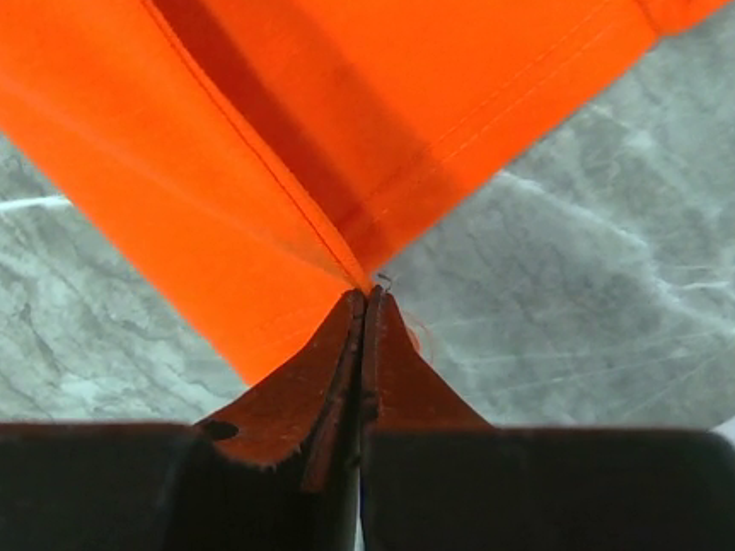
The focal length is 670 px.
Prompt: Report the depth value at the spot at pixel (304, 405). A rough figure will do. Use a full sentence.
Response: The spot at pixel (304, 405) is at a depth of 3 inches.

Prompt: Tell me the distance from the viewpoint to the spot at pixel (681, 147). A rough figure will do. Use a full sentence.
Response: Relative to the camera, the spot at pixel (681, 147) sits at a depth of 8 inches.

Prompt: Between the spot at pixel (41, 258) and the spot at pixel (304, 219), which is at greater depth? Use a full sentence.
Response: Looking at the spot at pixel (41, 258) and the spot at pixel (304, 219), the one further back is the spot at pixel (41, 258).

Prompt: Depth reading at the spot at pixel (381, 369)? A rough figure will do. Use a full sentence.
Response: Measured from the camera, the spot at pixel (381, 369) is 4 inches away.

Prompt: Let me know how far beyond the spot at pixel (2, 452) the spot at pixel (498, 302) sits along the viewing direction. A rough figure will do. Use a full sentence.
Response: The spot at pixel (498, 302) sits deeper in the scene than the spot at pixel (2, 452), by 7 inches.

Prompt: What is the Euclidean distance between the spot at pixel (498, 302) and the spot at pixel (304, 219)? A rough figure will do. Use a full sentence.
Response: Measured point to point, the spot at pixel (498, 302) and the spot at pixel (304, 219) are 3 inches apart.

